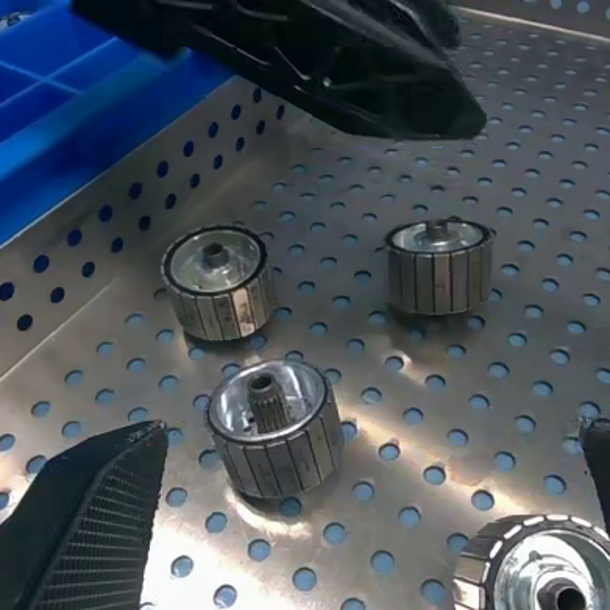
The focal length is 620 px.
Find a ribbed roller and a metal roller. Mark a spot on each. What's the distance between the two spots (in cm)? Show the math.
Ribbed roller: pixel (439, 258), depth ≈ 22.3 cm
Metal roller: pixel (216, 270), depth ≈ 23.4 cm
Difference in the image plane ≈ 8.2 cm
Depth difference = 23.4 − 22.3 = 1.1 cm
Total distance = √(difference in the image plane² + depth difference²) = √(8.2² + 1.1²) = 8.3 cm
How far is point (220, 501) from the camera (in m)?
0.207
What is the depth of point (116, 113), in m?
0.253
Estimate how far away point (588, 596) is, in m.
0.148
